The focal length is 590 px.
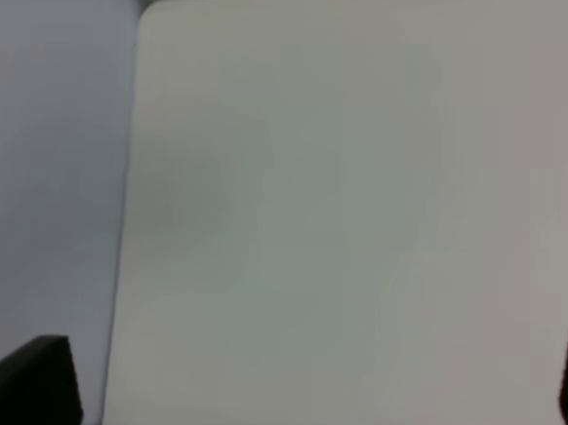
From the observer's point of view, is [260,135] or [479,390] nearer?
[479,390]

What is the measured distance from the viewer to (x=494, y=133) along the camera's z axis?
0.428m

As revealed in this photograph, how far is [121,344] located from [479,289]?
0.260 m

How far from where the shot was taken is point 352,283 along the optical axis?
42.0 centimetres

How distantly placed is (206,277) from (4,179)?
15.5 cm

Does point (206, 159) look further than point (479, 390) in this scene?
Yes

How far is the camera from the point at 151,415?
0.425 meters

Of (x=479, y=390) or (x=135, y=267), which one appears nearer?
(x=479, y=390)

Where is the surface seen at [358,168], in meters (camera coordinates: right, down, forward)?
(0.056, -0.033, 0.443)

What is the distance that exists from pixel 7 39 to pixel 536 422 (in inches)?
16.03

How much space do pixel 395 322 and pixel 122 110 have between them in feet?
0.917

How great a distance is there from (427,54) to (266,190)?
161 millimetres

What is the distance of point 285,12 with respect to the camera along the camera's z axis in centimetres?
49.4

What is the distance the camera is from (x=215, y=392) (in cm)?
42.0

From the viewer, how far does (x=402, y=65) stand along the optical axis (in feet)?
1.502

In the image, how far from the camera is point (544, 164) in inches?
16.30

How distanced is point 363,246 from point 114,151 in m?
0.215

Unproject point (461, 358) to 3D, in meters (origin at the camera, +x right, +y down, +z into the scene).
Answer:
(0.115, 0.095, 0.390)

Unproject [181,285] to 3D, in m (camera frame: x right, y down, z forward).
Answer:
(-0.078, 0.055, 0.448)

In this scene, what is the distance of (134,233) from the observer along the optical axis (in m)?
0.469

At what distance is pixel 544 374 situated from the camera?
377mm
